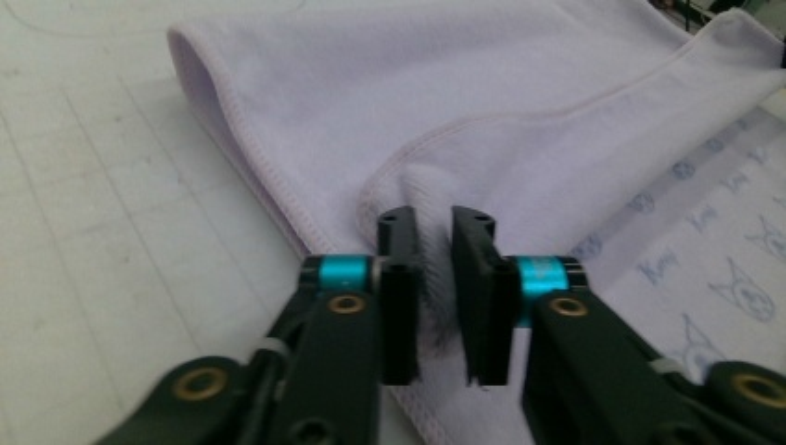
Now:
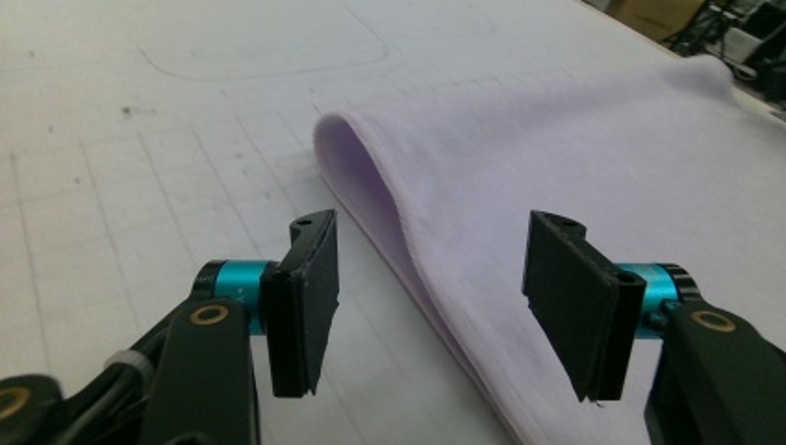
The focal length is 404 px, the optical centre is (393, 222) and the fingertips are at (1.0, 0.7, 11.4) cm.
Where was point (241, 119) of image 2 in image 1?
[125, 79]
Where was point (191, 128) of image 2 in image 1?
[62, 90]
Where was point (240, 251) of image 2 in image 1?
[111, 221]
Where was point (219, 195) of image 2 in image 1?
[90, 162]
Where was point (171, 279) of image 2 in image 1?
[22, 255]
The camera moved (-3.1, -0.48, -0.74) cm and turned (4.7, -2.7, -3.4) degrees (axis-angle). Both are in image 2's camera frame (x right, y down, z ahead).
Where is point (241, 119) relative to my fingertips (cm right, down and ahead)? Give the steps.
Same point in image 1: (125, 79)
Lens distortion: small
Corrected for the turn = (125, 79) rotated by (-4.7, 2.7, 3.4) degrees = (165, 105)
Disparity in x = 165 - 241 = -76 px
Pixels from centre = 165 - 393 = -228 px
Depth = (focal length * move right - pixels from centre * move ahead) / disparity = (404 * (-3.1) - (-228) * (-0.74)) / (-76) = (-1252.4 - 168.72) / (-76) = -1421.12 / (-76) = 18.7 cm
Right of the camera = (x - centre x) * depth / focal length = (241 - 393) * 18.7 / 404 = -7.0 cm
Down from the camera = (y - centre y) * depth / focal length = (119 - 222) * 18.7 / 404 = -4.8 cm
From the fingertips = (right, down, depth) - fingertips = (-7.0, -4.8, 18.7) - (1.0, 0.7, 11.4) = (-8.0, -5.5, 7.3) cm
Would closing now pinch that exact spot? no
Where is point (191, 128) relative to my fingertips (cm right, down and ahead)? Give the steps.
Same point in image 1: (62, 90)
Lens distortion: small
Corrected for the turn = (62, 90) rotated by (-4.7, 2.7, 3.4) degrees = (107, 112)
Disparity in x = 107 - 191 = -84 px
Pixels from centre = 107 - 393 = -286 px
Depth = (focal length * move right - pixels from centre * move ahead) / disparity = (404 * (-3.1) - (-286) * (-0.74)) / (-84) = (-1252.4 - 211.64) / (-84) = -1464.04 / (-84) = 17.4 cm
Right of the camera = (x - centre x) * depth / focal length = (191 - 393) * 17.4 / 404 = -8.7 cm
Down from the camera = (y - centre y) * depth / focal length = (128 - 222) * 17.4 / 404 = -4.0 cm
From the fingertips = (right, down, depth) - fingertips = (-8.7, -4.0, 17.4) - (1.0, 0.7, 11.4) = (-9.7, -4.7, 6.0) cm
Would closing now pinch that exact spot? no
